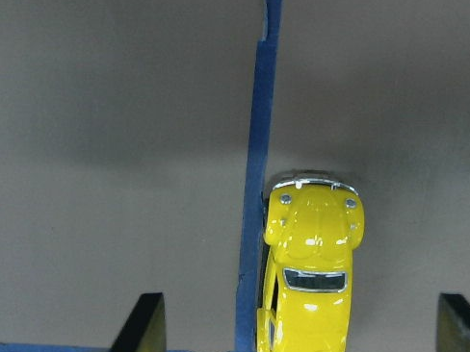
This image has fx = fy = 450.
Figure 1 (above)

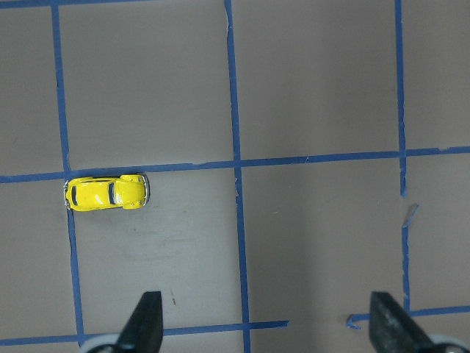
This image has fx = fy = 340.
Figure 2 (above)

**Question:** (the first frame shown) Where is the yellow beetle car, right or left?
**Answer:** right

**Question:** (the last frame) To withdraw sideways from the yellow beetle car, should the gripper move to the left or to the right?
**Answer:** right

